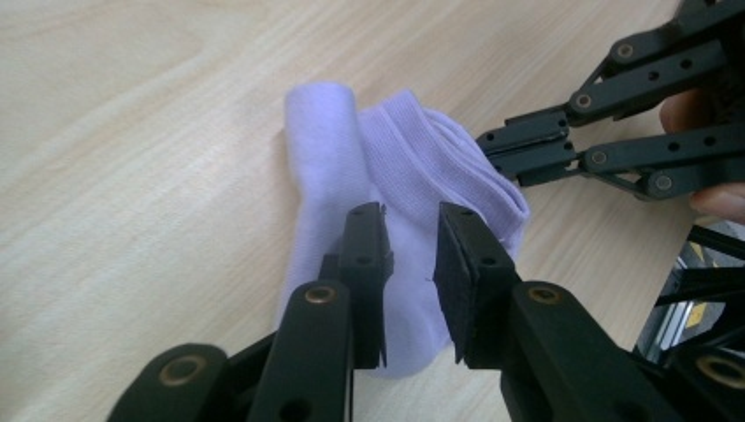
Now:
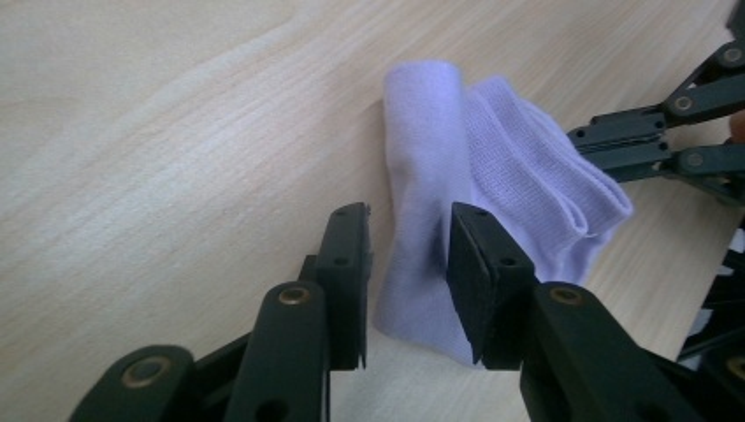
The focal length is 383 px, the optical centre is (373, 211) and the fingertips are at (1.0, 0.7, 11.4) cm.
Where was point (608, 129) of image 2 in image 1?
[518, 130]
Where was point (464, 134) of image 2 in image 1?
[358, 150]
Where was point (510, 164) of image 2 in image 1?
[413, 175]
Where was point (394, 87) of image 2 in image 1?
[290, 109]
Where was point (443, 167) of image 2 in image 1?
[332, 183]
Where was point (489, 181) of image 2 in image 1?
[395, 193]
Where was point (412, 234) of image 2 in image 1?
[301, 250]
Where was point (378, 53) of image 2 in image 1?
[291, 77]
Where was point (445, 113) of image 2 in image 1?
[333, 131]
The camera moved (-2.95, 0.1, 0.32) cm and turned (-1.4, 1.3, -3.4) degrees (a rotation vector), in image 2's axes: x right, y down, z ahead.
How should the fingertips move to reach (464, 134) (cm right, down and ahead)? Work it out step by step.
Same point in image 1: (358, 150)
Lens distortion: small
With the camera's turn undone = (358, 150) rotated by (1.4, -1.3, 3.4) degrees = (353, 139)
Parallax in x = 353 - 464 = -111 px
Pixels from centre = 353 - 373 = -20 px
Depth = (focal length * move right - pixels from centre * move ahead) / parallax = (383 * (-2.95) - (-20) * 0.32) / (-111) = (-1129.85 - (-6.4)) / (-111) = -1123.45 / (-111) = 10.1 cm
Right of the camera = (x - centre x) * depth / focal length = (464 - 373) * 10.1 / 383 = 2.4 cm
Down from the camera = (y - centre y) * depth / focal length = (134 - 211) * 10.1 / 383 = -2.0 cm
Offset = (right, down, depth) - fingertips = (2.4, -2.0, 10.1) - (1.0, 0.7, 11.4) = (1.4, -2.7, -1.3) cm
Between the fingers? no
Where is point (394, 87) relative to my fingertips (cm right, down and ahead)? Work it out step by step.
Same point in image 1: (290, 109)
Lens distortion: small
With the camera's turn undone = (290, 109) rotated by (1.4, -1.3, 3.4) degrees = (287, 93)
Parallax in x = 287 - 394 = -107 px
Pixels from centre = 287 - 373 = -86 px
Depth = (focal length * move right - pixels from centre * move ahead) / parallax = (383 * (-2.95) - (-86) * 0.32) / (-107) = (-1129.85 - (-27.52)) / (-107) = -1102.33 / (-107) = 10.3 cm
Right of the camera = (x - centre x) * depth / focal length = (394 - 373) * 10.3 / 383 = 0.6 cm
Down from the camera = (y - centre y) * depth / focal length = (87 - 211) * 10.3 / 383 = -3.3 cm
Offset = (right, down, depth) - fingertips = (0.6, -3.3, 10.3) - (1.0, 0.7, 11.4) = (-0.4, -4.0, -1.1) cm
Between the fingers? no
